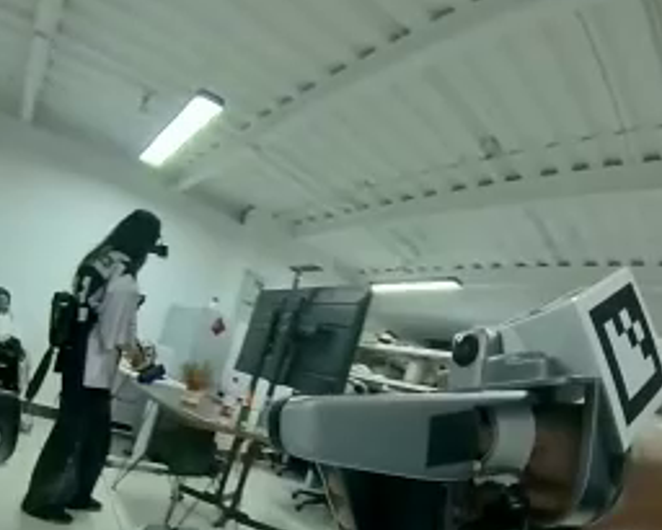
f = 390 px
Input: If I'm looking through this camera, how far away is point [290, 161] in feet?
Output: 11.9
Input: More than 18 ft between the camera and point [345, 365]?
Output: Nope.
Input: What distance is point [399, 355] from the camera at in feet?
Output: 16.6
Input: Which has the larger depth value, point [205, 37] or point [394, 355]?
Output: point [394, 355]
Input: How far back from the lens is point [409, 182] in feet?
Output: 11.9
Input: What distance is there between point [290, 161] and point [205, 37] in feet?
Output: 4.8
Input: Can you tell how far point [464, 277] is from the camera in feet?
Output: 16.2
